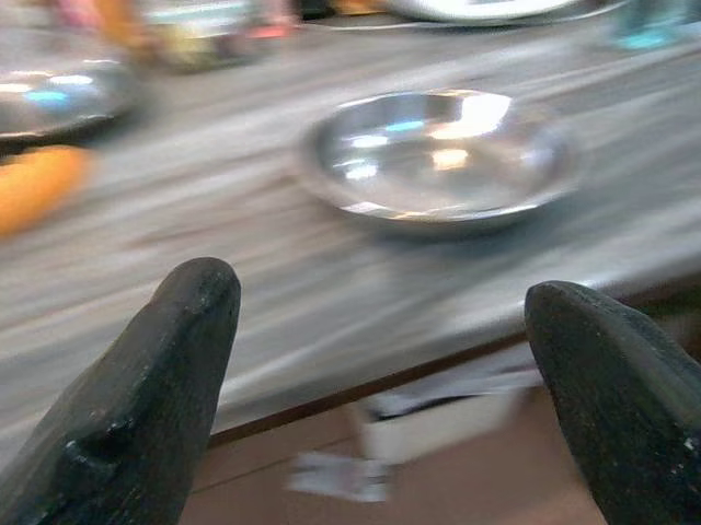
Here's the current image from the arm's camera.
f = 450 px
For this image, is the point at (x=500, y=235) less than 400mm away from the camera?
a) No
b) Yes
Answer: b
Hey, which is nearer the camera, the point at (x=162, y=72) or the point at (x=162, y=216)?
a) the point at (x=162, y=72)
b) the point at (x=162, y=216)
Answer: b
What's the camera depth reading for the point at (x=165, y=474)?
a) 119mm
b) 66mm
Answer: b
